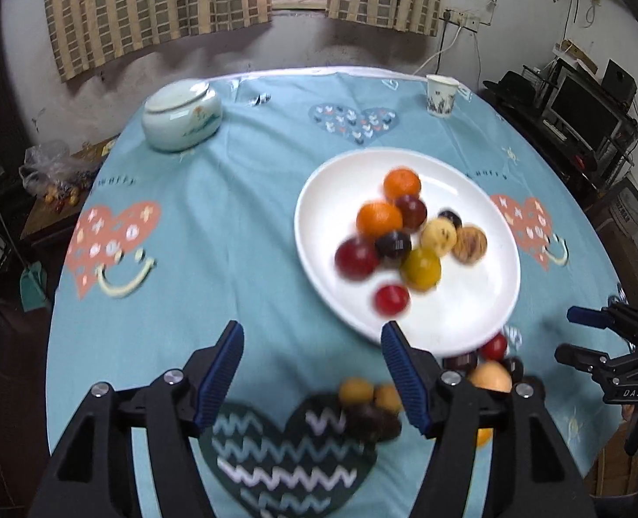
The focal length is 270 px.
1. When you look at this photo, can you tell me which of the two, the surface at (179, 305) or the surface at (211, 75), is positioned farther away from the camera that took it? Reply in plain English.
Between the surface at (211, 75) and the surface at (179, 305), the one that lies farther from the camera is the surface at (211, 75).
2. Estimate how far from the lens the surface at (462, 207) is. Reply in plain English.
The estimated depth of the surface at (462, 207) from the camera is 30.6 cm.
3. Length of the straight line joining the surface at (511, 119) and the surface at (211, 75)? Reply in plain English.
The real-world distance between the surface at (511, 119) and the surface at (211, 75) is approximately 133.4 cm.
